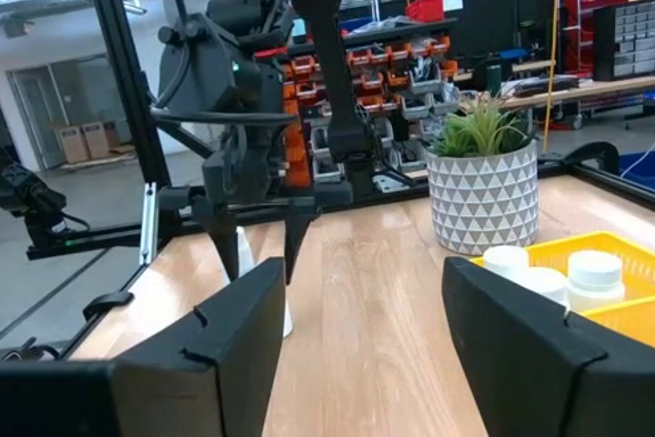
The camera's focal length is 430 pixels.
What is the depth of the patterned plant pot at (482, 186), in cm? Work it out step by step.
Physical size ≈ 12.6 cm
Opposite edges: (432, 206), (537, 194)
Size in the image = sqrt((537 - 432)^2 + (206 - 194)^2) = 106 px
Distance = focal length * physical size / size in the image = 430 * 12.6 / 106 = 51.1 cm
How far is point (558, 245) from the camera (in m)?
0.410
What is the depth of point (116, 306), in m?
0.560
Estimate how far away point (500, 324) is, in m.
0.077
